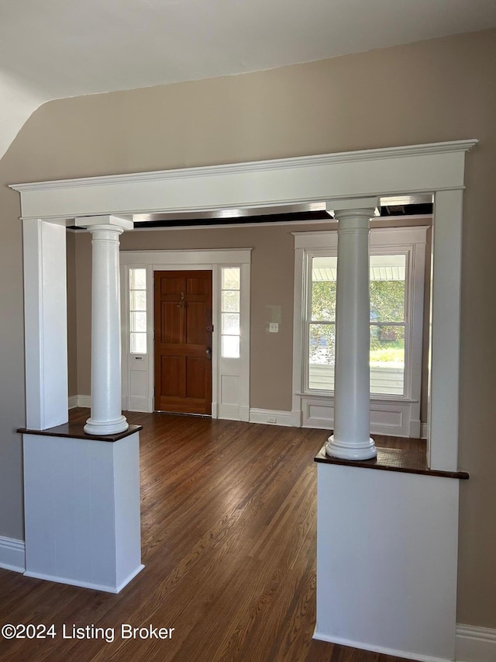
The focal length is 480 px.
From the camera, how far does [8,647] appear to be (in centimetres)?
227

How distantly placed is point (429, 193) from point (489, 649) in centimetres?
207

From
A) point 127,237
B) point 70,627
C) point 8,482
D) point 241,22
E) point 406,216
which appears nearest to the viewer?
point 241,22

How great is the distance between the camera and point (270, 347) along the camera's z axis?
6.16 meters

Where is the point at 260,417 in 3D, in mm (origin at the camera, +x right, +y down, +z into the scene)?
(156, 1117, 6230)

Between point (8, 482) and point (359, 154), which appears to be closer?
point (359, 154)

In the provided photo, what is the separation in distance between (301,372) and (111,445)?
11.9ft

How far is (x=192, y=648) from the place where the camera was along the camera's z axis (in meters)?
2.25

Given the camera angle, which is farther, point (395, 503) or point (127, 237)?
point (127, 237)

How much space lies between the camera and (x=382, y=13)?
6.43 feet

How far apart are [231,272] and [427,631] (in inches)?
188

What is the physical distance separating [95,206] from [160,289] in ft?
13.1

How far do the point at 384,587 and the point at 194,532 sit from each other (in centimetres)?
150

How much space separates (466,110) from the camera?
212 cm

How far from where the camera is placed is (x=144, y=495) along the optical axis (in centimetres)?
400

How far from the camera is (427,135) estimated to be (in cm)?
217

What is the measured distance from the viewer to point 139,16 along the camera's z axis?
1.99 m

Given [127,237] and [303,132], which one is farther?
[127,237]

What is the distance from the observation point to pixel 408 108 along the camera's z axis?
219 centimetres

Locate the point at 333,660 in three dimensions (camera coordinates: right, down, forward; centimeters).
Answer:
(39, 150, 220)

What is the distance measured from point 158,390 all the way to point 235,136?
16.0ft

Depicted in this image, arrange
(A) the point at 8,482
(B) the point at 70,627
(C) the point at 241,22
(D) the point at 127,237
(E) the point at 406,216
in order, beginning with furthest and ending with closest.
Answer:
1. (D) the point at 127,237
2. (E) the point at 406,216
3. (A) the point at 8,482
4. (B) the point at 70,627
5. (C) the point at 241,22

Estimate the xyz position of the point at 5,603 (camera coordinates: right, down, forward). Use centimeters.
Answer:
(-132, 148, 261)
